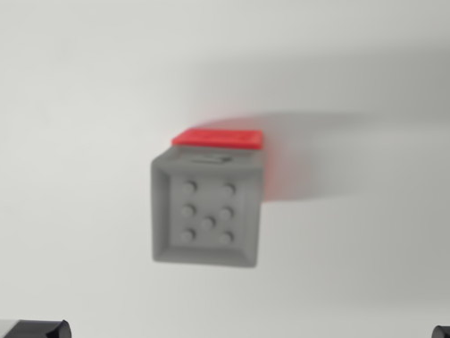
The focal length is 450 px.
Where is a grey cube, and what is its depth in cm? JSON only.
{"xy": [206, 188], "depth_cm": 23.2}
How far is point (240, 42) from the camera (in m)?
0.31
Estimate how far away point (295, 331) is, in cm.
36.8
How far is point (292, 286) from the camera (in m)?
0.36
